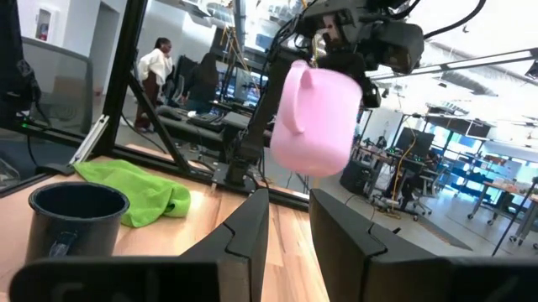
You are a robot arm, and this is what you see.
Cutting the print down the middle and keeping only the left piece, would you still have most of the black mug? Yes
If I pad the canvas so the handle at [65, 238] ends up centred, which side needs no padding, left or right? Right
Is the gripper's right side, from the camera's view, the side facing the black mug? No
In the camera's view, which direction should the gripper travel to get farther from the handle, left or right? Right
